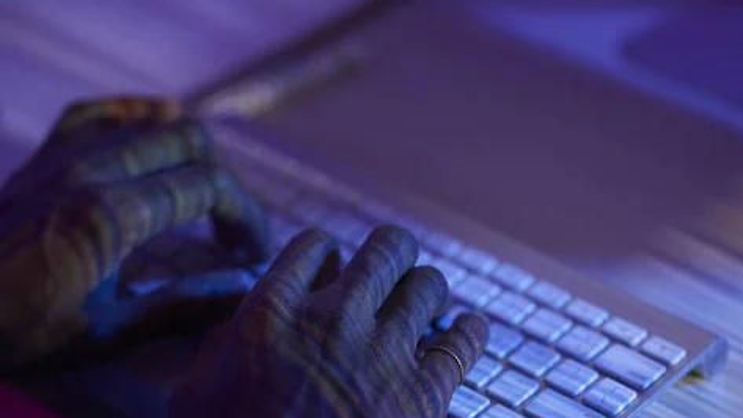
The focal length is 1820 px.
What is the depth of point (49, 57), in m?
0.995
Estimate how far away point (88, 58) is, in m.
0.995
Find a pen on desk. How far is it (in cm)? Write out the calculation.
Location: (286, 82)
Edges: (201, 113), (366, 52)
Apparent size = sqrt((366 - 201)**2 + (113 - 52)**2) = 176 px
Physical size ~ 9.4 cm
Distance = focal length * physical size / apparent size = 1820 * 9.4 / 176 = 97.2 cm
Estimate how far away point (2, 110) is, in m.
0.948
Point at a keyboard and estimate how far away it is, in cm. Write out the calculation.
Location: (525, 304)
Edges: (223, 157), (638, 407)
Apparent size = sqrt((638 - 223)**2 + (407 - 157)**2) = 484 px
Physical size ~ 20.8 cm
Distance = focal length * physical size / apparent size = 1820 * 20.8 / 484 = 78.2 cm
